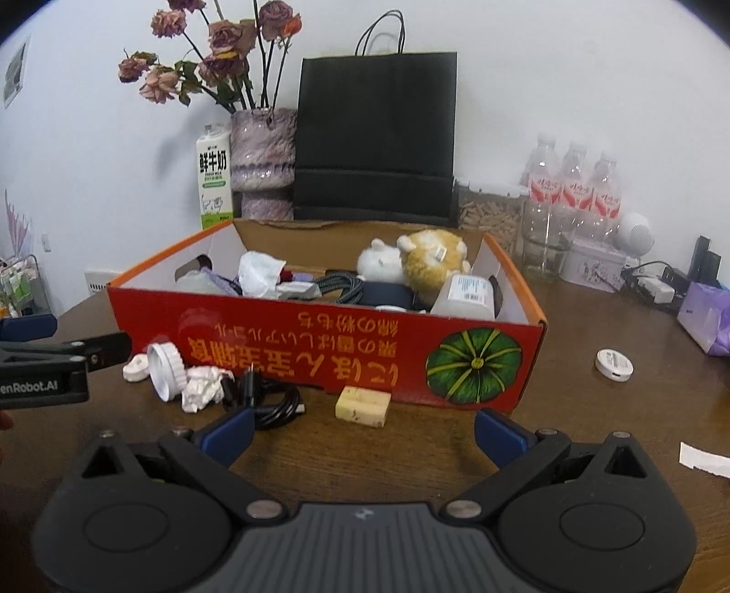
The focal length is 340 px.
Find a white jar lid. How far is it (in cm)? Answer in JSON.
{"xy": [612, 363], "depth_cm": 25.5}
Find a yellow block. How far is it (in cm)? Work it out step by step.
Position in the image: (361, 406)
Edge pixels: (338, 400), (387, 411)
Size in pixels = √((387 − 338)² + (411 − 400)²) = 50 px
Real size ≈ 3.2 cm
Distance from the camera = focal length × real size ÷ size in pixels = 340 × 3.2 ÷ 50 = 21.8 cm
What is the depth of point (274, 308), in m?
0.202
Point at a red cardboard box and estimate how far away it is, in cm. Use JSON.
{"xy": [424, 359], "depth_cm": 20.4}
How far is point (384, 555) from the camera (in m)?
0.044
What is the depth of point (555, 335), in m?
0.316
